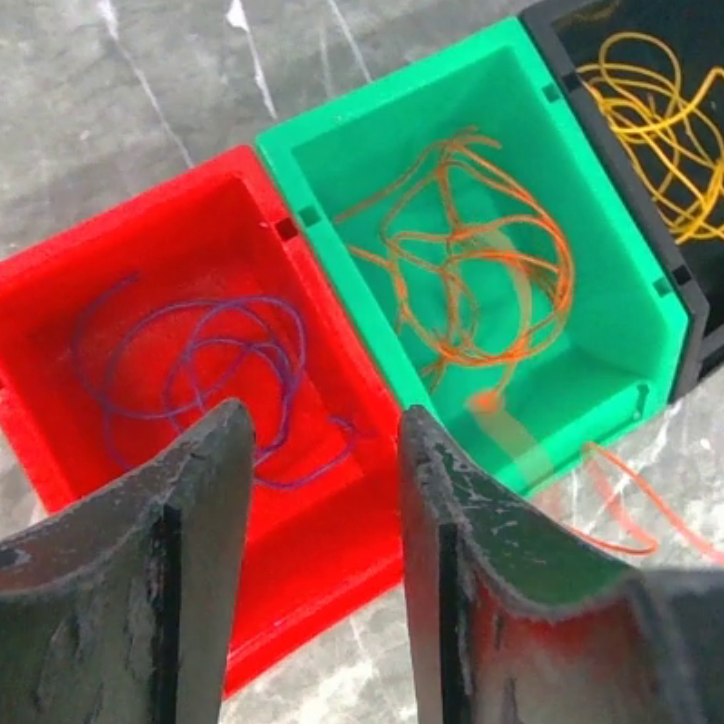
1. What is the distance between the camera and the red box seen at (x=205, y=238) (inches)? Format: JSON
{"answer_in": 13.1}
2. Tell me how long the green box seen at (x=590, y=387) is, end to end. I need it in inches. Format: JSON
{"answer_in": 6.8}
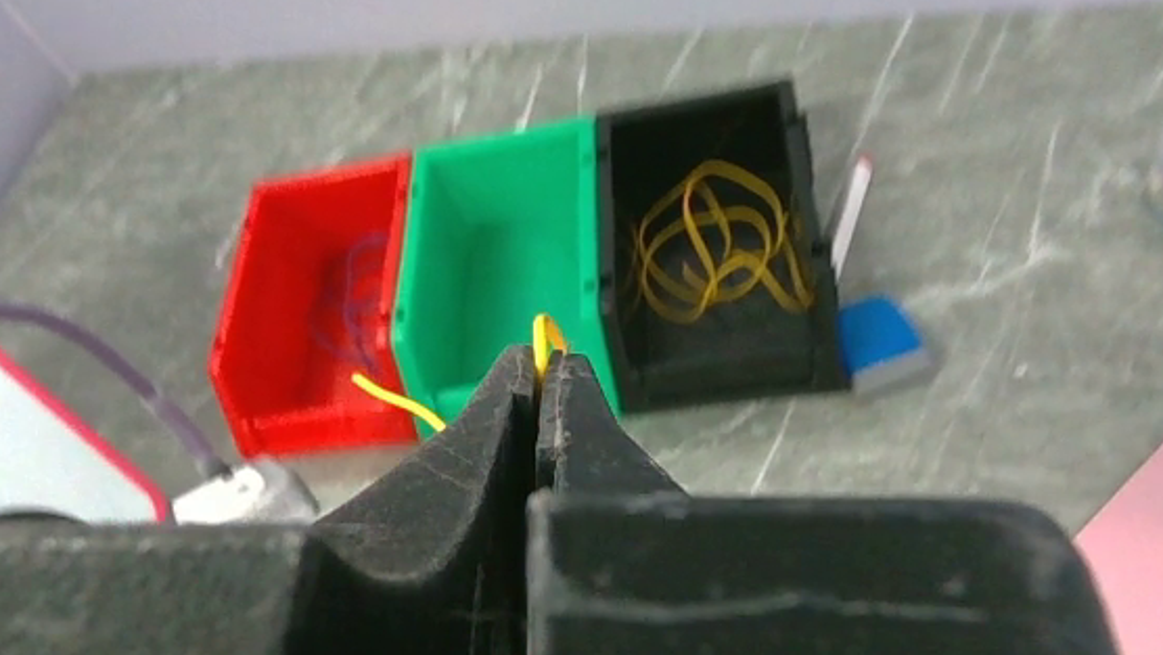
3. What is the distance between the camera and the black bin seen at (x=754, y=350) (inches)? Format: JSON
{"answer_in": 19.0}
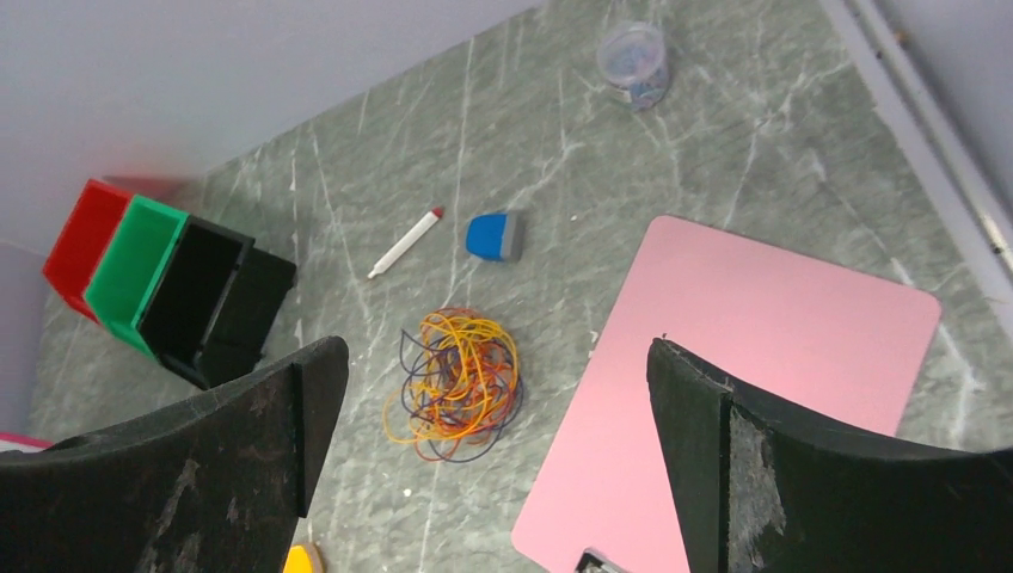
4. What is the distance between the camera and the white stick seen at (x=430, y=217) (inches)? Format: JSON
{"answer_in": 21.6}
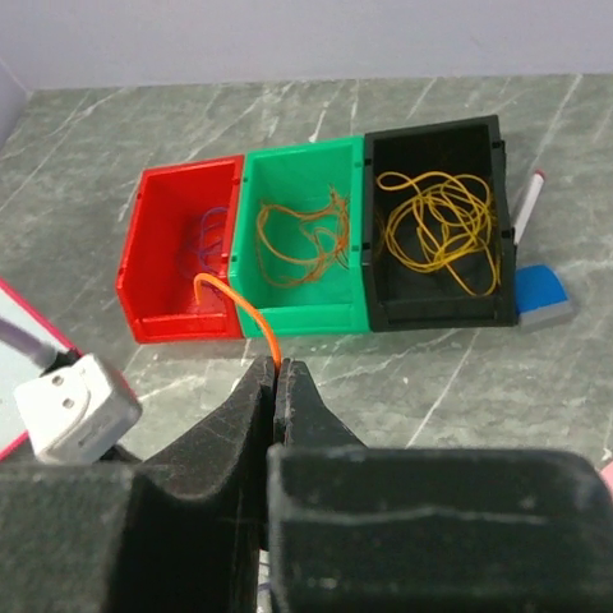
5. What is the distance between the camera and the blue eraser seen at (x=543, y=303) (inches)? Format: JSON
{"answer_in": 18.2}
